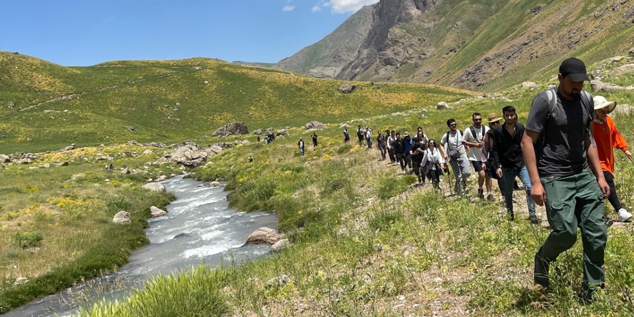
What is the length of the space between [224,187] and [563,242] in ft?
80.8

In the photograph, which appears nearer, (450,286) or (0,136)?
(450,286)

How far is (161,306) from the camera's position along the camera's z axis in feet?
19.3

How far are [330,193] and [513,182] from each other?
33.1ft

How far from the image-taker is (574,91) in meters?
3.89

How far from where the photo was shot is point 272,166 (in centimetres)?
2813

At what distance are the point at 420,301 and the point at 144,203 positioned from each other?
21.1 meters

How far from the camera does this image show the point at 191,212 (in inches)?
814

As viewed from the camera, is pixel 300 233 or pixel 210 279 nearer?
pixel 210 279

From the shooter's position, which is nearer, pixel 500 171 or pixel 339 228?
pixel 500 171

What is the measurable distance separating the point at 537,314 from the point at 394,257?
3.25 m

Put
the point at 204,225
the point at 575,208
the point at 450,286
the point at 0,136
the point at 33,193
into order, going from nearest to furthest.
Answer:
the point at 575,208 → the point at 450,286 → the point at 204,225 → the point at 33,193 → the point at 0,136

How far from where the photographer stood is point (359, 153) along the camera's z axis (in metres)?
26.0

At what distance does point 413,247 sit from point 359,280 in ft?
5.03

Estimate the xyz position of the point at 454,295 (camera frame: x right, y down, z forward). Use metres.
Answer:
(1.85, 1.84, 5.25)

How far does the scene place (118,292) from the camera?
34.8 ft

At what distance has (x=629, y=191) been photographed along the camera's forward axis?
7360 millimetres

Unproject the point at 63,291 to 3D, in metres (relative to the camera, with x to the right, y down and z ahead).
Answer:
(-7.54, 3.95, 11.44)

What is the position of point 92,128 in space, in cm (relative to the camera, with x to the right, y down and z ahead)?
(-3905, -523, 6705)

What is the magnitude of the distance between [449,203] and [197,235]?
418 inches

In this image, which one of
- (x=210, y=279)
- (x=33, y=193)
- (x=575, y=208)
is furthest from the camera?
(x=33, y=193)

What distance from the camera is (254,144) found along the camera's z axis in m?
42.5

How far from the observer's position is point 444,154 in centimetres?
1101
